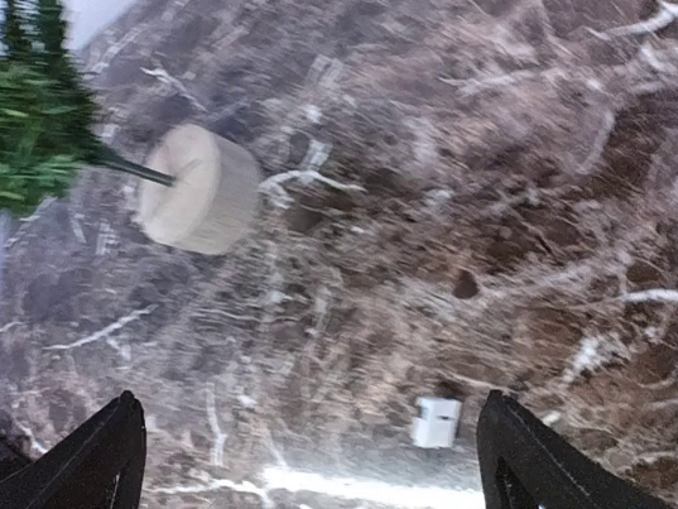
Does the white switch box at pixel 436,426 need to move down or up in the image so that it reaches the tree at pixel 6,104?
up
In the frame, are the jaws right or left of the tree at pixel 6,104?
right
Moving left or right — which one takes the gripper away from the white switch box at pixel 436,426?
left
